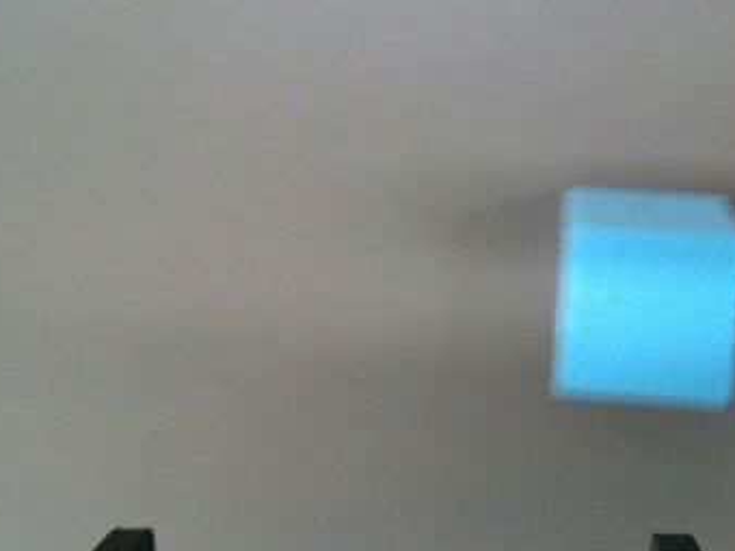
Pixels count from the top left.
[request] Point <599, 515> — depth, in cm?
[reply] 37.3 centimetres.
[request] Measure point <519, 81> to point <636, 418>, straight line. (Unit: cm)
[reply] 15.2 centimetres.
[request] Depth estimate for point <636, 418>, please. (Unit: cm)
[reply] 35.3 centimetres.
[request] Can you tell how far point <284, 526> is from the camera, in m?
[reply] 0.414 metres.
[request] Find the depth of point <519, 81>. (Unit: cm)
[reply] 31.6 centimetres.
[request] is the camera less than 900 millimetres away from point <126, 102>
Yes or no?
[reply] Yes.
